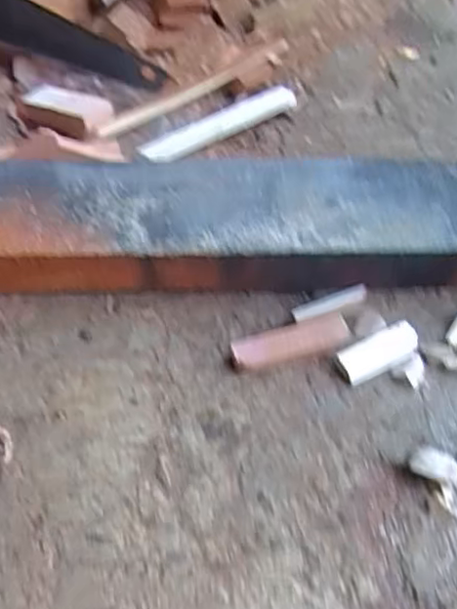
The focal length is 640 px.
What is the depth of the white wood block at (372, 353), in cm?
60.1
